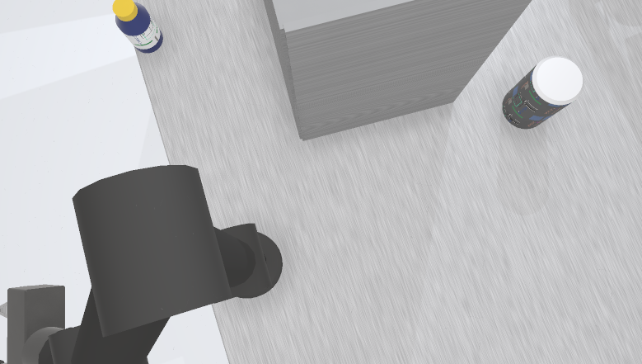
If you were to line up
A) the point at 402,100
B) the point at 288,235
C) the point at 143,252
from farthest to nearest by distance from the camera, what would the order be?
the point at 288,235 → the point at 402,100 → the point at 143,252

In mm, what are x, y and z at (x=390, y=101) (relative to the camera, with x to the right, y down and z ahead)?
(92, -107, 691)

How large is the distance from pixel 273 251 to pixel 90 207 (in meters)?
0.455

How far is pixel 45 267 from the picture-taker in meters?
1.631

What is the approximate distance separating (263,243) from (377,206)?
0.175 metres

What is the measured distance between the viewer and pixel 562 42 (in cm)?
79.6

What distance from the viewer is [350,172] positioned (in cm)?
76.3

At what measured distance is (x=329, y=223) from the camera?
75.1cm

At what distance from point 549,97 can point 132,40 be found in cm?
58.2

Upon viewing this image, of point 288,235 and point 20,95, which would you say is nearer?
point 288,235

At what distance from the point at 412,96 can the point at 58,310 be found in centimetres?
49.0

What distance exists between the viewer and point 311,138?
0.769m

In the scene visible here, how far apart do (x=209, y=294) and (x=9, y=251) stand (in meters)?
1.668

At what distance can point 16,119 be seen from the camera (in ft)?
5.622

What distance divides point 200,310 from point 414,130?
1.088m

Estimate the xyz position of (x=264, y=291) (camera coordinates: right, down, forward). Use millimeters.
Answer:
(-76, 149, 703)

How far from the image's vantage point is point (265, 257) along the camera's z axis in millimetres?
705

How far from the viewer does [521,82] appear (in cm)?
70.6

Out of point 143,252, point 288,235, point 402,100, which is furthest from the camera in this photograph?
point 288,235

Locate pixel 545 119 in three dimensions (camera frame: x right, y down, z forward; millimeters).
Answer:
(312, -87, 723)

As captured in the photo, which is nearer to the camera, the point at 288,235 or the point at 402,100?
the point at 402,100

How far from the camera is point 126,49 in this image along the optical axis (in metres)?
1.753
